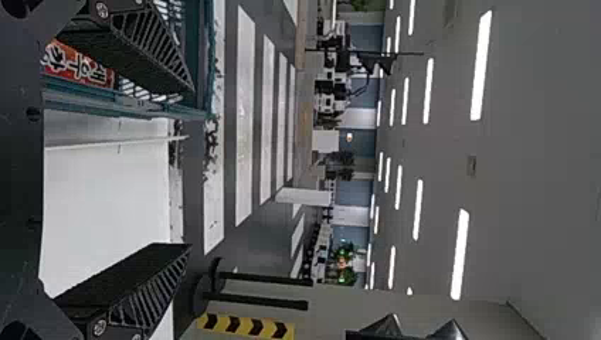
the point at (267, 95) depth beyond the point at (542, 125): 1.73 m
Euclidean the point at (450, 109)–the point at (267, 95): 2.87 m
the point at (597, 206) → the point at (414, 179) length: 5.00 m
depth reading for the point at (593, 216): 1.95 m
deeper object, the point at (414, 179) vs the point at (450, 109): the point at (414, 179)
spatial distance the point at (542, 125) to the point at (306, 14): 5.05 m
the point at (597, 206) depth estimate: 1.92 m
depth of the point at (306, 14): 6.27 m
